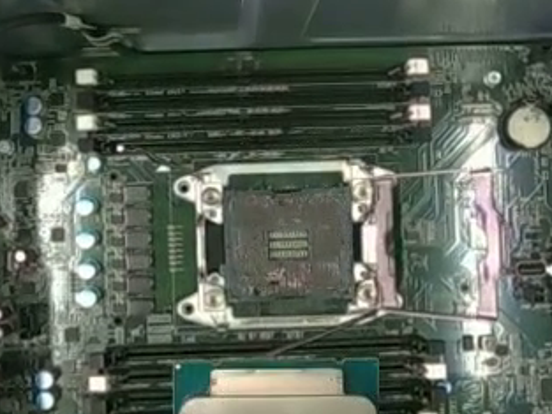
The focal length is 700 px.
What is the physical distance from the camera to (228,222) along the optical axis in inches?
12.66

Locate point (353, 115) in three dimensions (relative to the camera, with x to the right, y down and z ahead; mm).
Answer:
(36, -43, 327)

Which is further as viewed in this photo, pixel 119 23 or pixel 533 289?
pixel 533 289

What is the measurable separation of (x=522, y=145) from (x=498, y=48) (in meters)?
0.05

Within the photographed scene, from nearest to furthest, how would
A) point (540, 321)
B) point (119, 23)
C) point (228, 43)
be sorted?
point (119, 23) < point (228, 43) < point (540, 321)

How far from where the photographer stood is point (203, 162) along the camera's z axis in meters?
0.32

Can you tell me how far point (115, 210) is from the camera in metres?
0.32

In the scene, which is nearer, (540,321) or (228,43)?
(228,43)

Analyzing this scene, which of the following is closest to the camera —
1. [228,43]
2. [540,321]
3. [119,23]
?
[119,23]

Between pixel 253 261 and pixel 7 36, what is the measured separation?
0.14 m

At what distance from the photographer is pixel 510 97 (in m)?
0.34

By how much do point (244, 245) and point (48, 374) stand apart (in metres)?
0.10

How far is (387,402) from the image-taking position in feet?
1.06

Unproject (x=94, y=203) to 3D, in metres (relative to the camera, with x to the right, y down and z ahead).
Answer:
(-0.083, -0.002, 0.317)

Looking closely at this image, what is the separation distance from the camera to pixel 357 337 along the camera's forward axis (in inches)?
12.91

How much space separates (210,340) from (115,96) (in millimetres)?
121

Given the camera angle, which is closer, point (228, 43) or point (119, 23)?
point (119, 23)

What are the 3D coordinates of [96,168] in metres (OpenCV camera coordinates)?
(-0.082, -0.018, 0.315)

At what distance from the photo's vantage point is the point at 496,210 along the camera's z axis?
33.4 centimetres

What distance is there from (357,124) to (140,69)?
4.10 inches

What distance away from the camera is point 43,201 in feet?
1.05

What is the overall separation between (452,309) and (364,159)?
81 millimetres

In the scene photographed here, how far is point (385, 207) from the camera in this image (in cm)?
32.6
